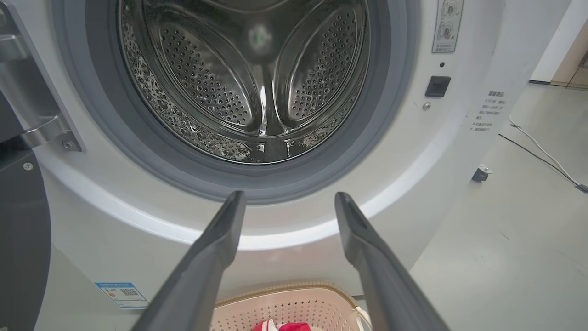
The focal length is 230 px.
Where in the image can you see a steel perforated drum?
[257, 78]

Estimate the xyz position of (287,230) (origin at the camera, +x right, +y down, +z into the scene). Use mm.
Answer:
(-11, 82, 351)

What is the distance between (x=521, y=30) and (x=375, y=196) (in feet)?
0.727

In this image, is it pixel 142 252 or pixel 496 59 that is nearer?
pixel 496 59

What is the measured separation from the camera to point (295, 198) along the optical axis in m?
0.327

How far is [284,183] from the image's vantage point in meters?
0.307

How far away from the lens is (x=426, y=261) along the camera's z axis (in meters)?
0.657

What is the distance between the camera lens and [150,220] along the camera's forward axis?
1.003ft

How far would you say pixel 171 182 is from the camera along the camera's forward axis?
0.288 meters

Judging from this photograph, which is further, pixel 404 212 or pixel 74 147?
pixel 404 212

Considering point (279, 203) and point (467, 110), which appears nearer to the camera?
point (467, 110)

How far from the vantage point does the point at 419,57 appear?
0.213m

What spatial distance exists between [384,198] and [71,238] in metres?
0.451

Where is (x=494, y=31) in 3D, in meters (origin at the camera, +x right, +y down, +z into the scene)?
(0.178, -0.131, 0.188)

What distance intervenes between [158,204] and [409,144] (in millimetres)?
335

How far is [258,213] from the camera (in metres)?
0.335

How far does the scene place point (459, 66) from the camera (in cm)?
21.6

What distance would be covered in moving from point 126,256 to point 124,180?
0.139 m
